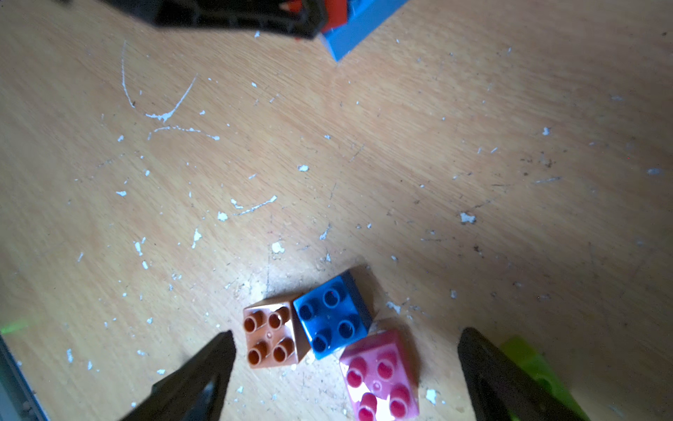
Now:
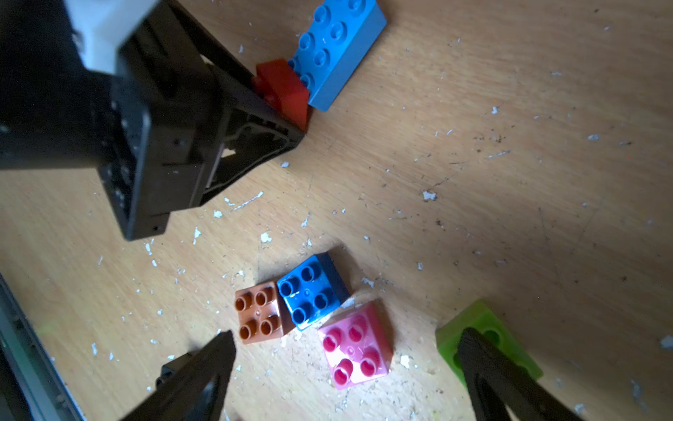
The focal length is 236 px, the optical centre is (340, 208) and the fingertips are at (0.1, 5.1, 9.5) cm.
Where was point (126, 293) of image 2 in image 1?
[109, 296]
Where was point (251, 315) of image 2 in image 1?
[262, 337]
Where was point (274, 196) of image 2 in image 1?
[289, 202]
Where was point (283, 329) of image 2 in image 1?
[298, 355]
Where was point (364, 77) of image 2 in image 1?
[399, 79]
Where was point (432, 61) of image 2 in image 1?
[478, 69]
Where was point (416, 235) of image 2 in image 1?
[451, 260]
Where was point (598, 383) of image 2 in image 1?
out of view
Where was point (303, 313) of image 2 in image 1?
[324, 341]
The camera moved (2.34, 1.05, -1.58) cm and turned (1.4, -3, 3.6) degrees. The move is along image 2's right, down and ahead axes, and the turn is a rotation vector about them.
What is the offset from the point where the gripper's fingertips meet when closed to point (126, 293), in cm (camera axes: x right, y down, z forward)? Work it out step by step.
Match in image 1: (109, 296)
Lens distortion: small
With the camera's turn undone = (109, 296) rotated by (-1.4, 3, -3.6) degrees = (136, 312)
Shift in y = 312 - 293 = 19 px
Pixels from centre = 312 - 208 = 104 px
Depth = (focal length * move down - pixels from centre * move ahead) / shift = (236 * 1.05 - 104 * (-1.58)) / 19 = (247.8 - (-164.32)) / 19 = 412.12 / 19 = 21.7 cm
Right of the camera ~ -19.8 cm
Down from the camera ~ 7.3 cm
Offset = (right, down, depth) - fingertips = (-19.8, 7.3, 21.7) - (0.1, 5.1, 9.5) = (-19.9, 2.2, 12.2) cm
Would closing now pinch that exact spot? no
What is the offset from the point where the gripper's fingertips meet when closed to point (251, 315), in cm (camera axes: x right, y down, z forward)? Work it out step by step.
Match in image 1: (262, 337)
Lens distortion: small
With the camera's turn undone = (262, 337) rotated by (-1.4, 3, -3.6) degrees = (283, 347)
Shift in x = 283 - 251 = 32 px
Pixels from centre = 283 - 340 = -57 px
Depth = (focal length * move right - pixels from centre * move ahead) / shift = (236 * 2.34 - (-57) * (-1.58)) / 32 = (552.24 - 90.06) / 32 = 462.18 / 32 = 14.4 cm
Right of the camera ~ -5.4 cm
Down from the camera ~ 6.1 cm
Offset = (right, down, depth) - fingertips = (-5.4, 6.1, 14.4) - (0.1, 5.1, 9.5) = (-5.5, 1.0, 4.9) cm
Would closing now pinch that exact spot? no
